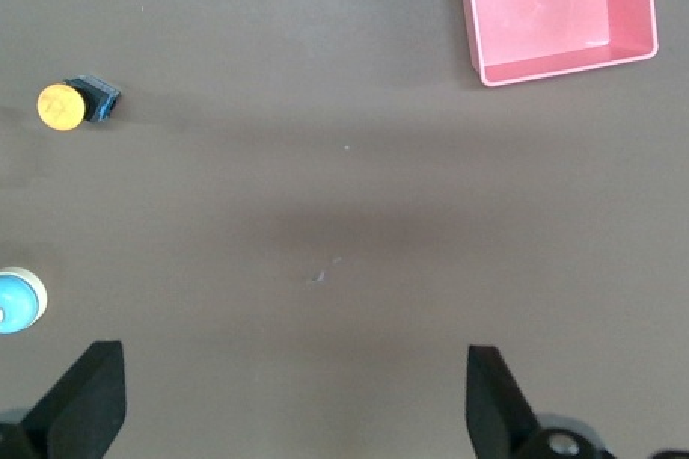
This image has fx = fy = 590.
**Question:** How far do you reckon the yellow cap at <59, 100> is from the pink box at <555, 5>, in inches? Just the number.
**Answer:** 17.3

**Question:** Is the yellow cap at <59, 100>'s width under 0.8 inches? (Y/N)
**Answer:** N.

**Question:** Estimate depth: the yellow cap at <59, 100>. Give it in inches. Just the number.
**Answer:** 18.9

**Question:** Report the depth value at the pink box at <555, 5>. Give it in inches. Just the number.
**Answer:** 20.8

